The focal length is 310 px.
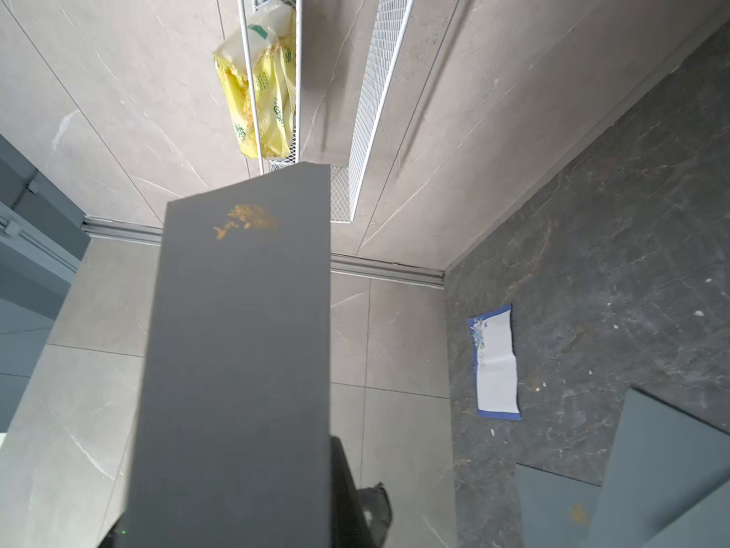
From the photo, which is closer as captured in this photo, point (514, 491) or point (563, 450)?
point (563, 450)

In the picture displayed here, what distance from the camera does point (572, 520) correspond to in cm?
38.2

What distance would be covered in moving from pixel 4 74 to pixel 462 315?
0.863m

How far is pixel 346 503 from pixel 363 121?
37.8 cm

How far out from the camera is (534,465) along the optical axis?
17.72 inches

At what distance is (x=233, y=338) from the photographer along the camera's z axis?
0.228 feet

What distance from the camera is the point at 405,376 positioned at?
0.761 meters

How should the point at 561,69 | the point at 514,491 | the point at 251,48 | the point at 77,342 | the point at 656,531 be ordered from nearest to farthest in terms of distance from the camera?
the point at 251,48, the point at 656,531, the point at 561,69, the point at 514,491, the point at 77,342

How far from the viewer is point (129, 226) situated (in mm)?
715

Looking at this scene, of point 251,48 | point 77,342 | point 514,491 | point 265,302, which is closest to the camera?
point 265,302

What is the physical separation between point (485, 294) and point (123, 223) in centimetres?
86.4

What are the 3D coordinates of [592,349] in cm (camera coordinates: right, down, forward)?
(26.0, 8.2, 39.2)

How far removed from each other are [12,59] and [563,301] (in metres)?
0.805

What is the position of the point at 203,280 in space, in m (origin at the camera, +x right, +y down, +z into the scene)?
(-0.042, 0.001, 0.074)

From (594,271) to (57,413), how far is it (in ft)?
3.166

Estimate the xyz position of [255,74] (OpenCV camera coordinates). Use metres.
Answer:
(-0.103, -0.173, 0.274)

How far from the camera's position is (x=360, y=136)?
0.401 metres

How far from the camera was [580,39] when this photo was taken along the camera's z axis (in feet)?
1.186

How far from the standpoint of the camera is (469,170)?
0.528m

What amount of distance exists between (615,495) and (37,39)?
82.1 centimetres

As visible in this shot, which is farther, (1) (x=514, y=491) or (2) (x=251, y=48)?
(1) (x=514, y=491)

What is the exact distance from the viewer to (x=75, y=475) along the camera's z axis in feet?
1.755

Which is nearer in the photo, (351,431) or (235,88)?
(235,88)
